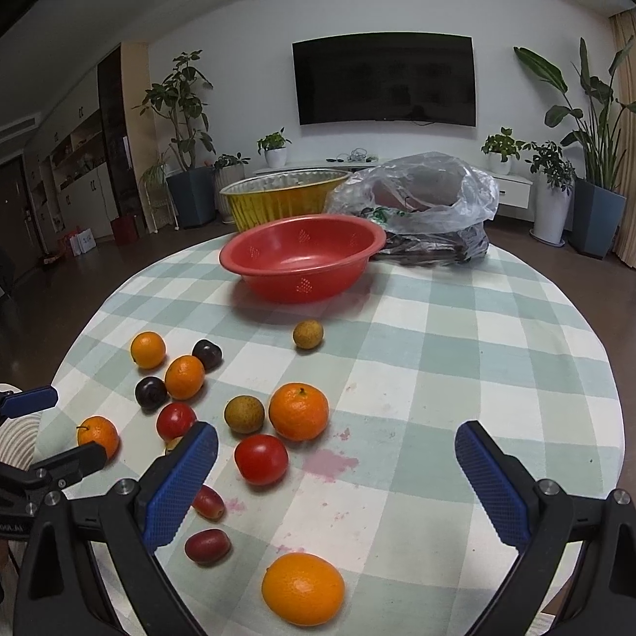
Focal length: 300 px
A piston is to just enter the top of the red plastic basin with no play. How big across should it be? 18 centimeters
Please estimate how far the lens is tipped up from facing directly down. 56°
